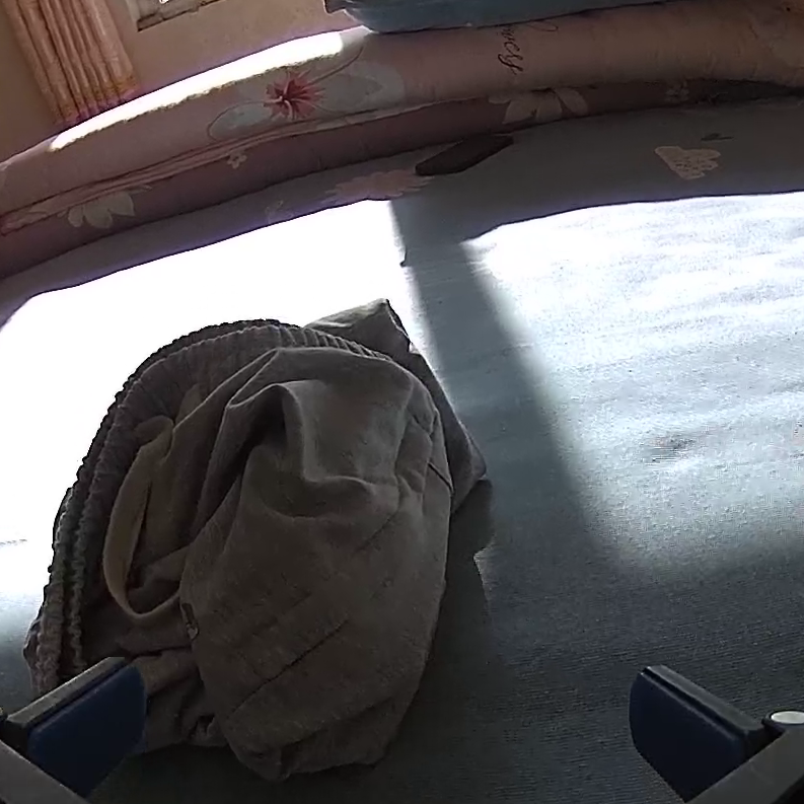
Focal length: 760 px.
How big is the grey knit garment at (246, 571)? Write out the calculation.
Physical size ~ 18.9 cm
Edge pixels: (195, 744), (322, 320)
Size in pixels = sqrt((322 - 195)**2 + (744 - 320)**2) = 443 px
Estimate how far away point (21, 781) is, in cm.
7.0
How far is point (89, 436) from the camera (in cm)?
55.6
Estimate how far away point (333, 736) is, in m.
0.273
